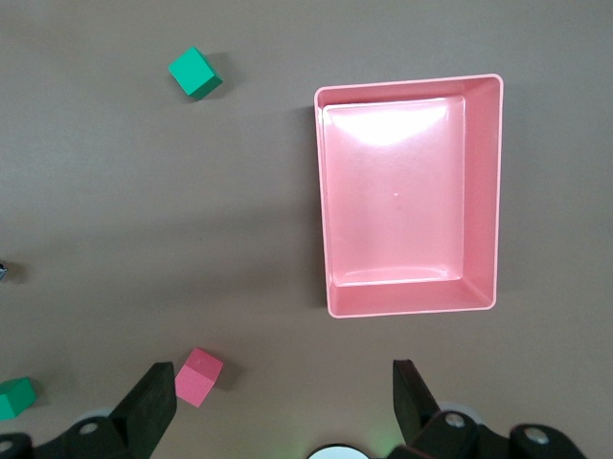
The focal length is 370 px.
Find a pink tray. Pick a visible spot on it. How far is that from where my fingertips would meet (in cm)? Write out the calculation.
Where the fingertips would meet: at (284, 365), depth ≈ 16.4 cm
Pink tray: at (409, 148), depth ≈ 57.8 cm
Forward = object depth − fingertip depth = 57.8 − 16.4 = 41.4 cm
Right of the fingertips ≈ 16.8 cm
Down from the fingertips ≈ -18.9 cm
Total distance = √(forward² + right² + down²) = √(41.4² + 16.8² + (-18.9)²) = 48.5 cm
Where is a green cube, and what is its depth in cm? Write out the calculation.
Position in the image: (192, 71)
Edge pixels: (180, 85), (209, 63)
Apparent size = √((209 − 180)² + (85 − 63)²) = 36 px
Actual size ≈ 5.2 cm
Distance from the camera = focal length × actual size / apparent size = 370 × 5.2 / 36 = 53.4 cm
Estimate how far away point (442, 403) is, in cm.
67.6
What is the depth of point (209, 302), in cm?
64.9
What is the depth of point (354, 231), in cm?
61.1
